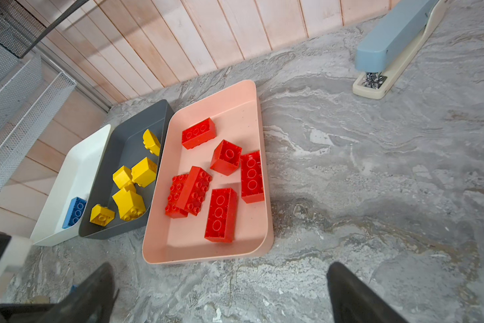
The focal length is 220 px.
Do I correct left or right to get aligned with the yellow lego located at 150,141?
Left, I think.
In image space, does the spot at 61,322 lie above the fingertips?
No.
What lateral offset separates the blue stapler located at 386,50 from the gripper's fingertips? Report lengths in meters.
Roughly 0.191 m right for the blue stapler located at 386,50.
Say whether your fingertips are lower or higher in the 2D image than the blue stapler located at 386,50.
The fingertips are lower in the 2D image.
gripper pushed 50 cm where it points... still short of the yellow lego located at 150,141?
no
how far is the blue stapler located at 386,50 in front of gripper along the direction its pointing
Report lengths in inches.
8.1 in ahead.
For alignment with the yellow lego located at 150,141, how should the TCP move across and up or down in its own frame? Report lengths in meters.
To line the gripper up with the yellow lego located at 150,141 in its own frame, it should move 0.139 m left and 0.108 m down.
